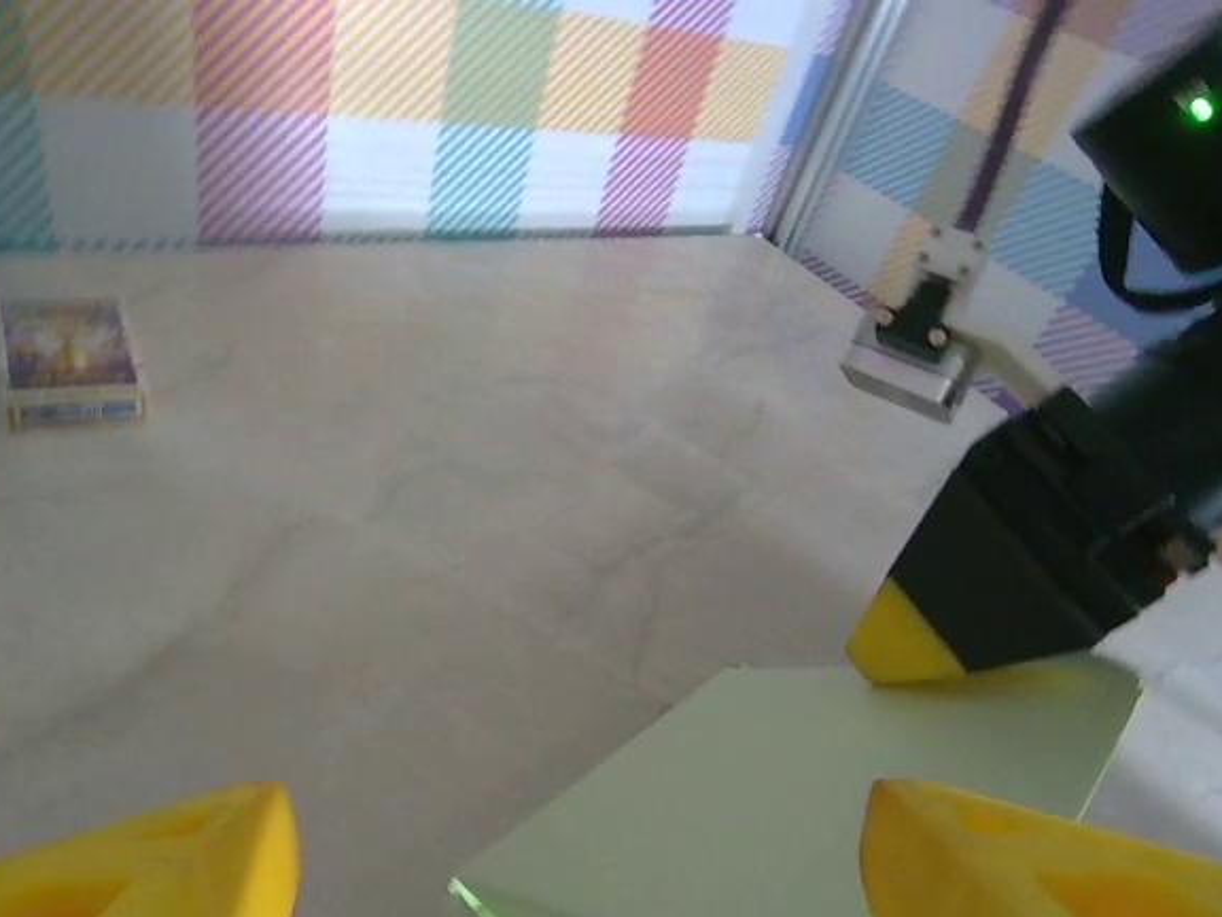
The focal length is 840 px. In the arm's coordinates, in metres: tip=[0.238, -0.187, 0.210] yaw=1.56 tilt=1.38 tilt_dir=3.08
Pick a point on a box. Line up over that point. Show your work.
Box: pixel (817, 831)
Where the gripper would land: below the picture
Offset right in the picture ≈ 0.082 m
Offset up in the picture ≈ 0.062 m
Picture right, in the arm's axes = (cos(yaw), sin(yaw)) = (cos(1.56), sin(1.56)) = (0.011, 1.000)
Picture up, in the arm's axes = (-sin(yaw), cos(yaw)) = (-1.000, 0.011)
Move = offset right * picture right + offset up * picture up = 0.082 * (0.011, 1.000) + 0.062 * (-1.000, 0.011) = (-0.061, 0.083) m
Target = tip + move = (0.238, -0.187) + (-0.061, 0.083) = (0.177, -0.104) m
Length of the move = sqrt((-0.061)^2 + 0.083^2) = 0.103 m
Lined up before moving (within 0.02 m)? 0.103 >= 0.02, so no
